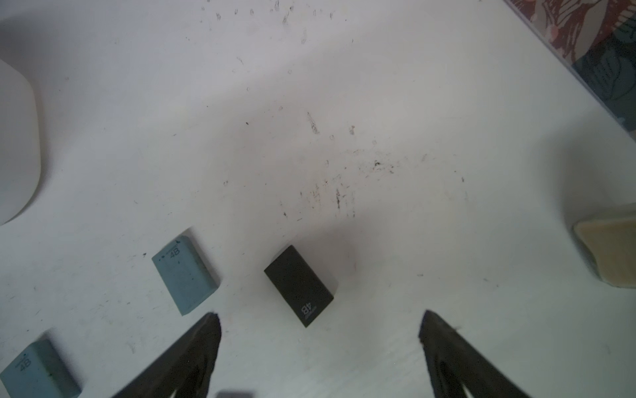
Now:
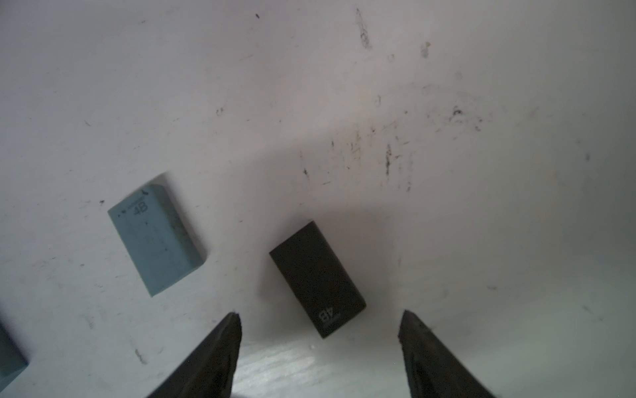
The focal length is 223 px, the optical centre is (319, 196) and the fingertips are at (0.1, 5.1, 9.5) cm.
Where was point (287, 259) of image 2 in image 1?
[276, 273]
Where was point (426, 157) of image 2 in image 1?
[362, 193]
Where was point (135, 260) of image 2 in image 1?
[170, 290]
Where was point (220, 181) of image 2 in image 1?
[227, 228]
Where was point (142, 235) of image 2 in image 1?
[176, 271]
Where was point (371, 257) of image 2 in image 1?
[335, 265]
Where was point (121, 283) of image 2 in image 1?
[157, 312]
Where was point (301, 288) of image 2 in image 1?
[287, 292]
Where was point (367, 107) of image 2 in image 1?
[320, 168]
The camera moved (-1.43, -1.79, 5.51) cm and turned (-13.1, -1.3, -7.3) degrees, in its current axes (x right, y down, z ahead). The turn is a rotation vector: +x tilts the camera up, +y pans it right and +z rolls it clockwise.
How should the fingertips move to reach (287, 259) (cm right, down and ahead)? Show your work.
Same point in image 1: (276, 273)
Lens distortion: small
Corrected for the turn = (276, 273) rotated by (13.1, 1.3, 7.3) degrees = (277, 214)
Parallax in y = 214 - 259 = -45 px
Pixels from centre = 214 - 196 = 18 px
Depth = (focal length * move down - pixels from centre * move ahead) / parallax = (223 * (-1.79) - 18 * 5.51) / (-45) = (-399.17 - 99.18) / (-45) = -498.35 / (-45) = 11.1 cm
Right of the camera: about -1.6 cm
Down from the camera: about 2.9 cm
Offset = (right, down, depth) - fingertips = (-1.6, 2.9, 11.1) - (0.1, 5.1, 9.5) = (-1.7, -2.2, 1.6) cm
Would the fingertips close on that exact spot? no
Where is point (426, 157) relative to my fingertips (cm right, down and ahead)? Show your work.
Same point in image 1: (362, 193)
Lens distortion: small
Corrected for the turn = (362, 193) rotated by (13.1, 1.3, 7.3) degrees = (372, 147)
Parallax in x = 372 - 426 = -54 px
Pixels from centre = 372 - 319 = 53 px
Depth = (focal length * move right - pixels from centre * move ahead) / parallax = (223 * (-1.43) - 53 * 5.51) / (-54) = (-318.89 - 292.03) / (-54) = -610.92 / (-54) = 11.3 cm
Right of the camera = (x - centre x) * depth / focal length = (426 - 319) * 11.3 / 223 = 5.4 cm
Down from the camera = (y - centre y) * depth / focal length = (157 - 196) * 11.3 / 223 = -2.0 cm
Offset = (right, down, depth) - fingertips = (5.4, -2.0, 11.3) - (0.1, 5.1, 9.5) = (5.3, -7.1, 1.8) cm
Would the fingertips close on that exact spot? no
